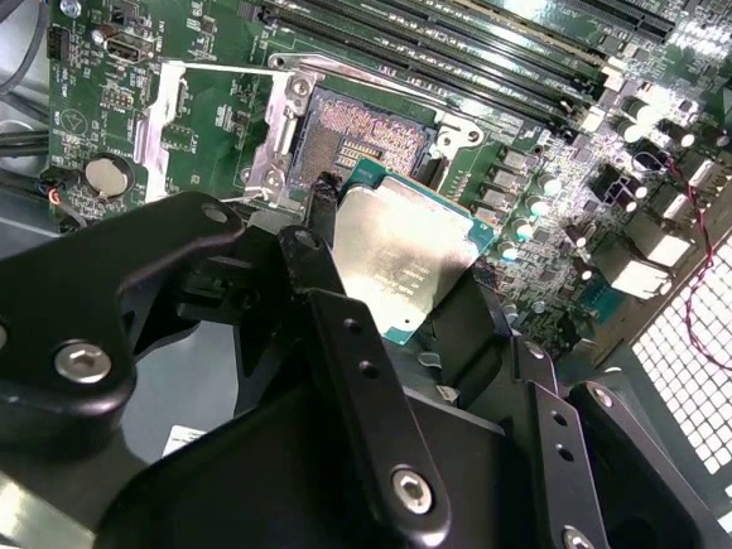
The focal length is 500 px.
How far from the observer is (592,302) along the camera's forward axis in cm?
28.6

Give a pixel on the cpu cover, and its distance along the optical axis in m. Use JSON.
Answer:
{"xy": [162, 114], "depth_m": 0.180}

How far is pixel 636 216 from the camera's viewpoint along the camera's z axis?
0.835 feet

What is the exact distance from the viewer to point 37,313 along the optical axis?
6.5 centimetres

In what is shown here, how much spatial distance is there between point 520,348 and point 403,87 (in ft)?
0.483

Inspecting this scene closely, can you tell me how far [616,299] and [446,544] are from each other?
24.5 cm

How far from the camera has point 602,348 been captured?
277mm

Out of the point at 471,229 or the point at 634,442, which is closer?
the point at 634,442

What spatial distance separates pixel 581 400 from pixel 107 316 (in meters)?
0.095

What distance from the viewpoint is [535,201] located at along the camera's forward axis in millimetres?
247

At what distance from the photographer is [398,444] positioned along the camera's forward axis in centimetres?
6.8

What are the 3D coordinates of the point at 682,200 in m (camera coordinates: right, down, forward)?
(0.151, -0.036, 0.237)

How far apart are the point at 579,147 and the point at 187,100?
0.184 meters

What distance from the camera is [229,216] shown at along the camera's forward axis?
10.5 centimetres

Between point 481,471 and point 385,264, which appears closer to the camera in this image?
point 481,471

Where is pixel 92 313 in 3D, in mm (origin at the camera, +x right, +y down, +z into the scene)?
(-38, 5, 69)

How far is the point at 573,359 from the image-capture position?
0.284m

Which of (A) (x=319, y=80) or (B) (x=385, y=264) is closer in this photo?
(B) (x=385, y=264)
